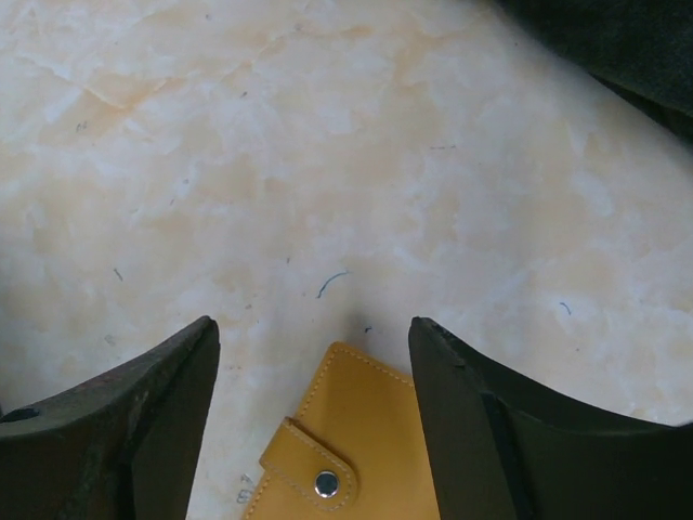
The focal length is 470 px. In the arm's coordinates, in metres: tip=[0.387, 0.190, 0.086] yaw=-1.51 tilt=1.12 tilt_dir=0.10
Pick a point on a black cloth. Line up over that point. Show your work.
Black cloth: at (687, 54)
Spot straight below the gripper: (328, 342)
Error right in the image ≈ 0.134 m
Error up in the image ≈ 0.099 m
Image right, in the arm's axes = (cos(yaw), sin(yaw)) = (cos(-1.51), sin(-1.51)) = (0.061, -0.998)
Image up, in the arm's axes = (-sin(yaw), cos(yaw)) = (0.998, 0.061)
Move = error right · image right + error up · image up = 0.134 · (0.061, -0.998) + 0.099 · (0.998, 0.061) = (0.107, -0.128) m
New position = tip + move = (0.387, 0.190) + (0.107, -0.128) = (0.494, 0.062) m
Length of the move = √(0.107² + (-0.128)²) = 0.167 m
Lined up already (within 0.02 m)? 0.167 ≥ 0.02, so no
